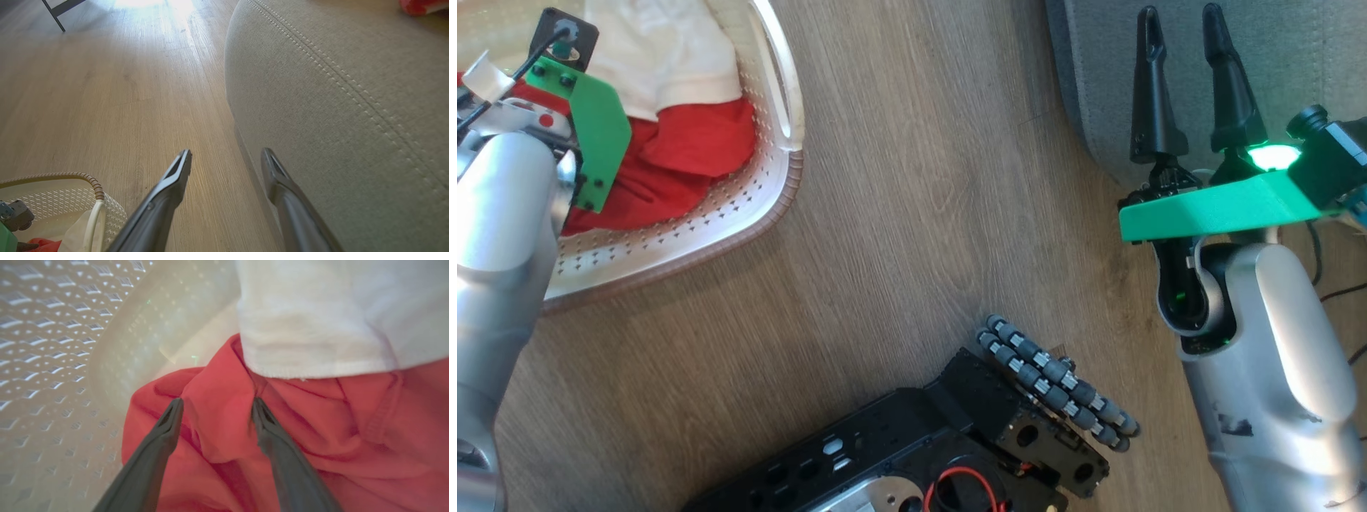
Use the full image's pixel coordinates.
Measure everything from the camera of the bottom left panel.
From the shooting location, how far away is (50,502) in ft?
0.32

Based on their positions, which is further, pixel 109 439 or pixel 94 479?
pixel 109 439

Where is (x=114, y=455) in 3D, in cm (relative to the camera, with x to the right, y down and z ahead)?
(-9.4, 6.6, 14.6)

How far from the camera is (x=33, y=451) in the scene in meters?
0.10

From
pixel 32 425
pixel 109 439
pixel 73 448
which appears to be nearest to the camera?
pixel 32 425

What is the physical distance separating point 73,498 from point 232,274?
191 mm

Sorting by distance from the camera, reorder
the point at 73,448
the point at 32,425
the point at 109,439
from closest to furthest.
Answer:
the point at 32,425 < the point at 73,448 < the point at 109,439

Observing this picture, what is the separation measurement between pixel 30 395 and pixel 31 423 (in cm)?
1.8

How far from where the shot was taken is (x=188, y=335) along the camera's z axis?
138 mm

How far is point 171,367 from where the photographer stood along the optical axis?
0.473 ft

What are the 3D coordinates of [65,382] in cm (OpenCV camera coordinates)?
(-10.8, 0.2, 11.5)

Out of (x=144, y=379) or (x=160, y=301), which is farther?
(x=144, y=379)

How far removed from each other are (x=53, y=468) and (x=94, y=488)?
3.3 centimetres

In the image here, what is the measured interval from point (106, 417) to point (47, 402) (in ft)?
0.16

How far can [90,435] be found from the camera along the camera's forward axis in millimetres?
135

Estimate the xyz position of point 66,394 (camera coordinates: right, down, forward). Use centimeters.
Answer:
(-11.1, 1.0, 11.8)

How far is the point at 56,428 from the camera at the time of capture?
0.370 ft

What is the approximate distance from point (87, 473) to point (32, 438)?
0.151 feet

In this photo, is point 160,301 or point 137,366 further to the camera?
point 137,366

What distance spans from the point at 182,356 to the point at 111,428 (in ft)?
0.31

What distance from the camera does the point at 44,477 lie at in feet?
0.33

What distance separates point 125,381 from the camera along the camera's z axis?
147 mm

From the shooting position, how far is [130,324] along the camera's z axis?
0.403ft
